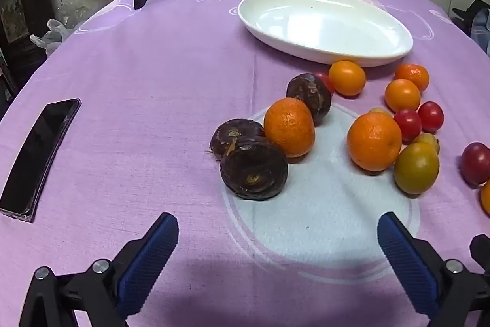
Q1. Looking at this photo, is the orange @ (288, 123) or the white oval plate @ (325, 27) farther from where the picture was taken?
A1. The white oval plate

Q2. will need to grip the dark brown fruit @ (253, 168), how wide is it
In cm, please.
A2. 4.3 cm

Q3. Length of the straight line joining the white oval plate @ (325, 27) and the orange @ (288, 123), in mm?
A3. 242 mm

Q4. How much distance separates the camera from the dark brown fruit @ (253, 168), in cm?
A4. 15.0 cm

